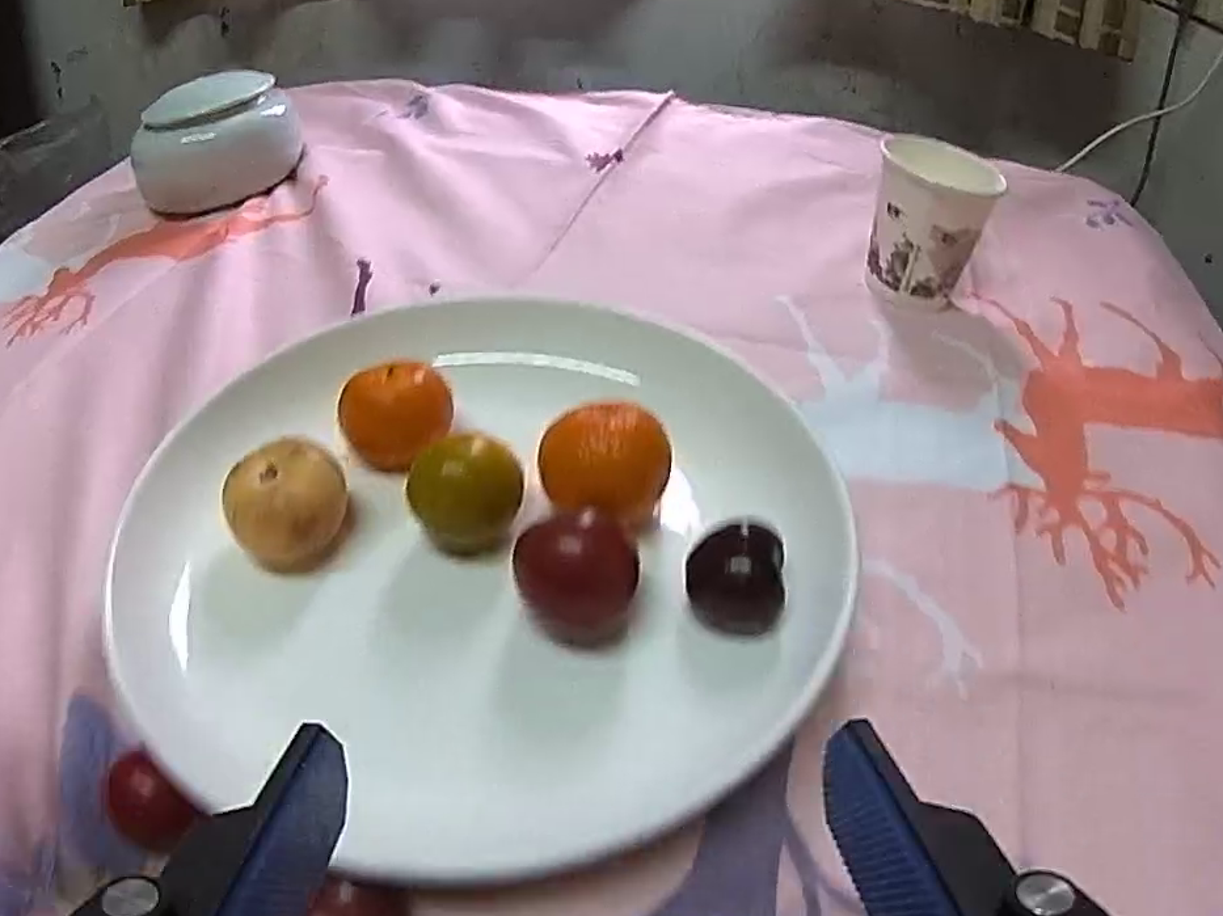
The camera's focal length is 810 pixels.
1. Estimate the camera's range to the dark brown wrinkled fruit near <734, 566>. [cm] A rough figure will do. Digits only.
25
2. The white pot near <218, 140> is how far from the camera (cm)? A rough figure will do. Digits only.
48
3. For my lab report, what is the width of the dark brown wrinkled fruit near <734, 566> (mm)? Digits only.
30
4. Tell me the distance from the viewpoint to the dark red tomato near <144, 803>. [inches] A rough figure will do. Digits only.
8
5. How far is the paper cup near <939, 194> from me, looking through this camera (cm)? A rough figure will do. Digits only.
35
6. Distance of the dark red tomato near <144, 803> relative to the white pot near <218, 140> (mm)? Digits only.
479
